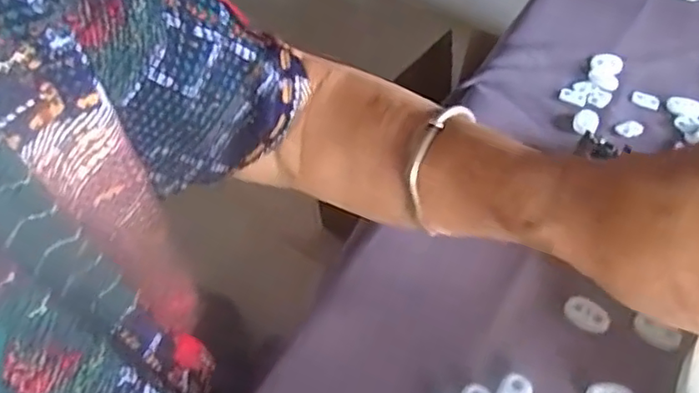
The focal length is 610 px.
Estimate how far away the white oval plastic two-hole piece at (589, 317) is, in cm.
31.2
